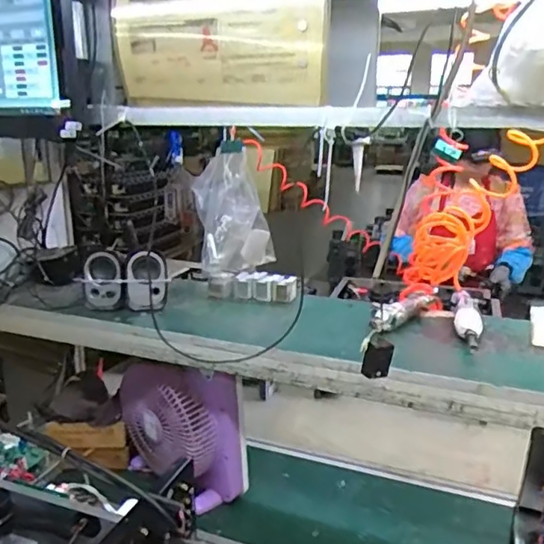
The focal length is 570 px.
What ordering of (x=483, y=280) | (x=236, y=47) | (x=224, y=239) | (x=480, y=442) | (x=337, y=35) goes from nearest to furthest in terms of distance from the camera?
(x=236, y=47)
(x=337, y=35)
(x=224, y=239)
(x=480, y=442)
(x=483, y=280)

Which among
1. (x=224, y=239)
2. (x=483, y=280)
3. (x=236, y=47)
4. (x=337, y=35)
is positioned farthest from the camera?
(x=483, y=280)

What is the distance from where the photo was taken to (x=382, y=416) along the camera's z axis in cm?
150.6

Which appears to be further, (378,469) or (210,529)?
(378,469)

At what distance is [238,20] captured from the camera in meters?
0.74

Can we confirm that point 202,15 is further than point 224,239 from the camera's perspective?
No

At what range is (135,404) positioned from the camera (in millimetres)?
1210

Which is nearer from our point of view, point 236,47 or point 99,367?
point 236,47

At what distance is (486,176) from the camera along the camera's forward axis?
7.232 ft

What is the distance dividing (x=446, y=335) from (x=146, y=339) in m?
0.53

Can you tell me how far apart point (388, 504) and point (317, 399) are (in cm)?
45.8

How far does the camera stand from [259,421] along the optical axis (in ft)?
5.14

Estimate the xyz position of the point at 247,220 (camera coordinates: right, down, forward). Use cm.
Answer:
(-5.4, -11.3, 125.7)

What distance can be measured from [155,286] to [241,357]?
0.833 feet

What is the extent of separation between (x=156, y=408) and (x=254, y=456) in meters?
0.32

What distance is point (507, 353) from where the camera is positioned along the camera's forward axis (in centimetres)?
90.2

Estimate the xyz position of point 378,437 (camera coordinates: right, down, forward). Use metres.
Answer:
(0.275, 0.427, 1.462)

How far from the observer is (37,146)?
125.3cm

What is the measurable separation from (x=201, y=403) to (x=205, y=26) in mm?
670

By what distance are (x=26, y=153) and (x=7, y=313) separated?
13.60 inches

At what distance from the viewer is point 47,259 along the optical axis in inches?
48.25

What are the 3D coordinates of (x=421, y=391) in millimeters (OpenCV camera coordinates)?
(222, 179, 845)

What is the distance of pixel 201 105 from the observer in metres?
0.82
